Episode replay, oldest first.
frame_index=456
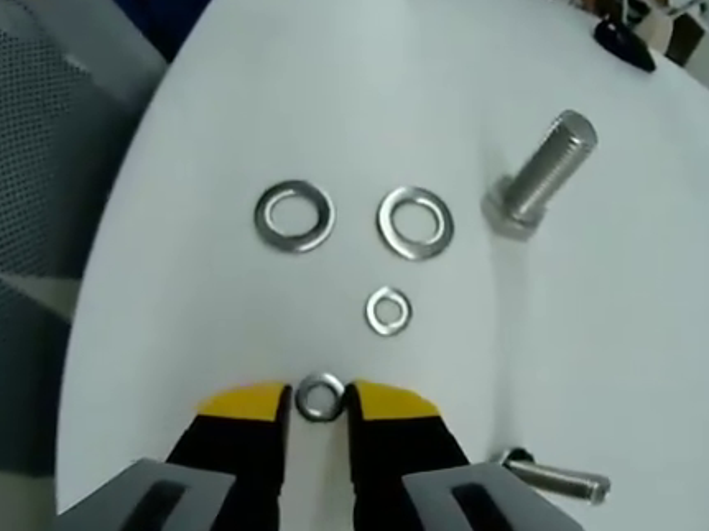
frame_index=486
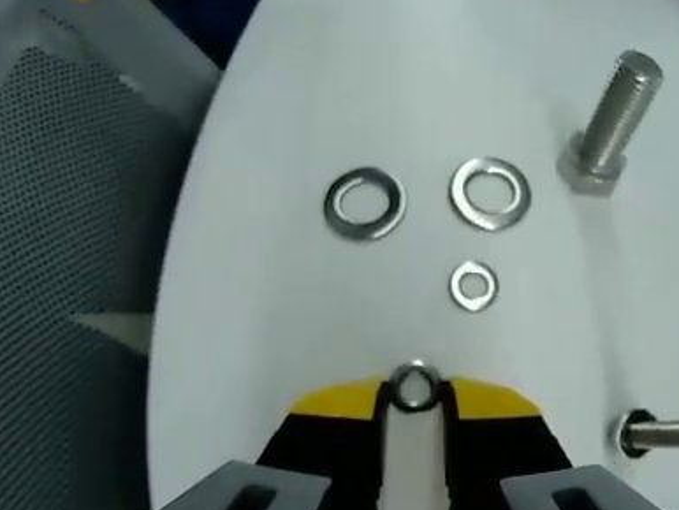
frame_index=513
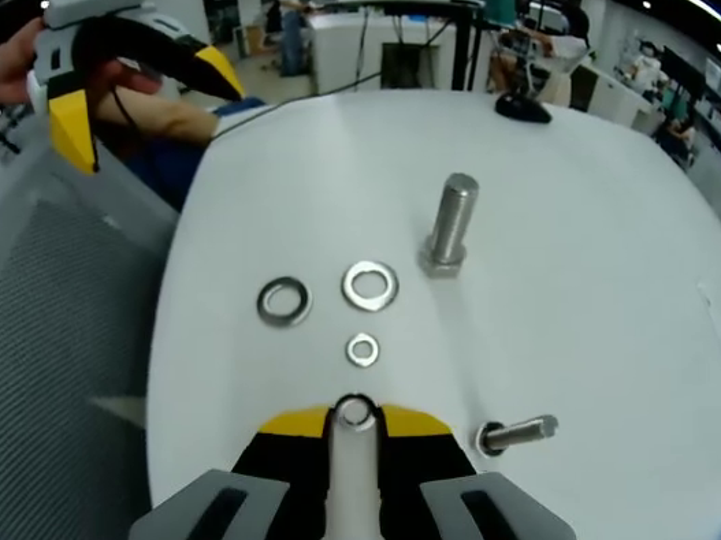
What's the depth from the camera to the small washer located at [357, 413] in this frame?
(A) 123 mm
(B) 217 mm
A
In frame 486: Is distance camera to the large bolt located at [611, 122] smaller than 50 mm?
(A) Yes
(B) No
B
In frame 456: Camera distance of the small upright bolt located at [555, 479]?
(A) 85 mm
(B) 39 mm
A
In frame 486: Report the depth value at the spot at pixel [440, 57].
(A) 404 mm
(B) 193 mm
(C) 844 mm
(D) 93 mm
B
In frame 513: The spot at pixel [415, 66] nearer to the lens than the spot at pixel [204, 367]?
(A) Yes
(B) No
B
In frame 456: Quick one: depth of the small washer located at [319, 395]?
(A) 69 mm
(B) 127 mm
B
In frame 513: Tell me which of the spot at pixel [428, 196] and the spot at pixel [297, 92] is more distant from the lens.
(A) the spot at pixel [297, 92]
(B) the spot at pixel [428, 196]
A
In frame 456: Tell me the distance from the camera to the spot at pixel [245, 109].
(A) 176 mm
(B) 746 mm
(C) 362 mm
A
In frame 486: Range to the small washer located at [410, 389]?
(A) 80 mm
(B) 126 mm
B
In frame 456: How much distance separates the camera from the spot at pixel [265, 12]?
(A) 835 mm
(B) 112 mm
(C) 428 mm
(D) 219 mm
D
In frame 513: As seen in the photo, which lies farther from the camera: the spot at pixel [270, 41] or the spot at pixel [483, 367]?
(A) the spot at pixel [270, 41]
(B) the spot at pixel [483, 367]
A
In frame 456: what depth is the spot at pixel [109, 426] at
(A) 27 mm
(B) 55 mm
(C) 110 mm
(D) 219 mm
C
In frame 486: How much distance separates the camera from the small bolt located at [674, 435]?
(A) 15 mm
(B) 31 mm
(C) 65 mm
C
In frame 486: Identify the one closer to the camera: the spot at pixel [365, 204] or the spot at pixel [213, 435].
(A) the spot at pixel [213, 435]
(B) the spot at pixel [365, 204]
A
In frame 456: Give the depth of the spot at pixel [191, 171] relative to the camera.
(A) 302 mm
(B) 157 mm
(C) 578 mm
B
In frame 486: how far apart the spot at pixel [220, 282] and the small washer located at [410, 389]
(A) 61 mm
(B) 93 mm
B
